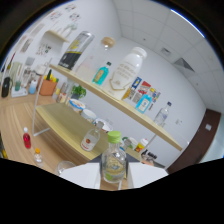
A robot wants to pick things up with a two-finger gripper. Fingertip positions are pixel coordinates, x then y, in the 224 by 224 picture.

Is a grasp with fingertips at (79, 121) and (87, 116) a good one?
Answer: No

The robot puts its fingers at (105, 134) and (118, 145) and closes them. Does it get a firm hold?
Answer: No

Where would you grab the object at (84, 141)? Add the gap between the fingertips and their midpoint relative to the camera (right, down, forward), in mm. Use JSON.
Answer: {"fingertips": [[90, 128], [102, 135]], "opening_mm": 36, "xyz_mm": [-42, 52, 227]}

